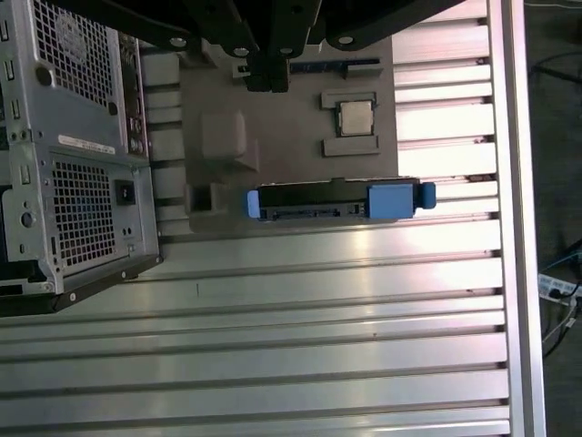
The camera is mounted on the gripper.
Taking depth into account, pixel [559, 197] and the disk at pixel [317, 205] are 1310 millimetres apart.
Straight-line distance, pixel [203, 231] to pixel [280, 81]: 254 millimetres.
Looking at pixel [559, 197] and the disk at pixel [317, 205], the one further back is pixel [559, 197].
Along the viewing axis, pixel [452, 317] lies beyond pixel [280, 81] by 229 millimetres.
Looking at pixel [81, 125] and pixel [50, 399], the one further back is pixel [50, 399].
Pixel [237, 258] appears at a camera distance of 383 millimetres.
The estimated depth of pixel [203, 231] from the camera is 378 millimetres.
